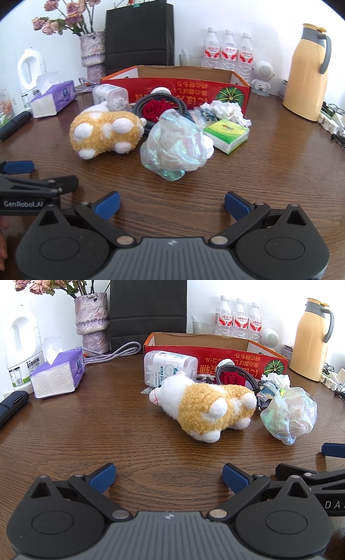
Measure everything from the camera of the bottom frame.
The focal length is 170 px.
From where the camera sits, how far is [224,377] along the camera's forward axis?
260 millimetres

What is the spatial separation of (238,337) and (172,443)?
535 mm

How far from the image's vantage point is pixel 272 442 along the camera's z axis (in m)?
0.185

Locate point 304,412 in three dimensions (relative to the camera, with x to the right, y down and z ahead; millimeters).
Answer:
(160, -11, 155)

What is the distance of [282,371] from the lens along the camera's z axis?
30.8cm

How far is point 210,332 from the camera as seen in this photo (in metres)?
0.538

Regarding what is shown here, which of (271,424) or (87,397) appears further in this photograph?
(87,397)

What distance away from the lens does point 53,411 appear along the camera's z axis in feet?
0.772

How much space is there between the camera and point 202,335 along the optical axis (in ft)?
1.514

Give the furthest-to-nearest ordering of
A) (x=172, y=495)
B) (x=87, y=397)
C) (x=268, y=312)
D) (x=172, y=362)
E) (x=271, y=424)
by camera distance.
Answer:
(x=268, y=312)
(x=87, y=397)
(x=172, y=362)
(x=271, y=424)
(x=172, y=495)

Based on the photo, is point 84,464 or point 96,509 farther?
point 84,464

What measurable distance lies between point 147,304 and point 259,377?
0.392m

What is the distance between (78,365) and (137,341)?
0.243 m

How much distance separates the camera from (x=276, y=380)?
0.902 ft

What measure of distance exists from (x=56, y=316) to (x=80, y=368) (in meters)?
0.474

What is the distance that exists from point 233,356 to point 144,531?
0.320m

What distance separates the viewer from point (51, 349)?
0.877 feet

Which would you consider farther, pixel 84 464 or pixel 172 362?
pixel 172 362

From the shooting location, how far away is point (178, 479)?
0.480 ft

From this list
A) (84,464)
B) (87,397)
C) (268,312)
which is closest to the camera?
(84,464)

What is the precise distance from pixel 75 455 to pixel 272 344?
0.701 m

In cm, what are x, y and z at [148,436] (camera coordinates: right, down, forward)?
(-2.8, 2.0, 19.3)

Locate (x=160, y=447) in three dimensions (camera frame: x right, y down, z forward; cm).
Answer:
(-1.3, 3.0, 17.8)
